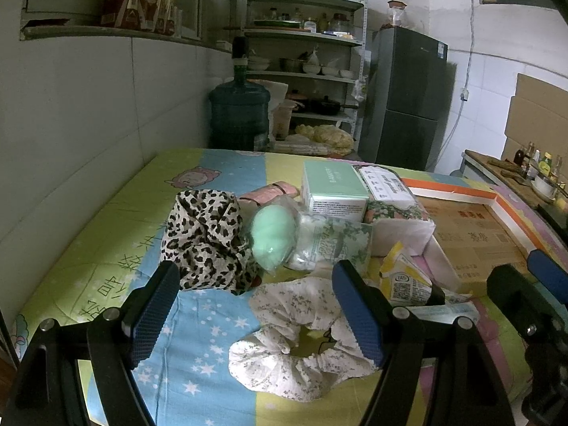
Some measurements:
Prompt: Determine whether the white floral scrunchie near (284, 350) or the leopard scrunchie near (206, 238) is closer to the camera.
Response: The white floral scrunchie.

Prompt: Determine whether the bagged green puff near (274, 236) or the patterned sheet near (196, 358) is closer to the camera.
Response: The patterned sheet.

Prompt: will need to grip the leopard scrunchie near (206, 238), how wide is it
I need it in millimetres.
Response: Roughly 71 millimetres.

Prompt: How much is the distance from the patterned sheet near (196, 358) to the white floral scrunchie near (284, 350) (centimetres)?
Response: Roughly 6.9 centimetres.

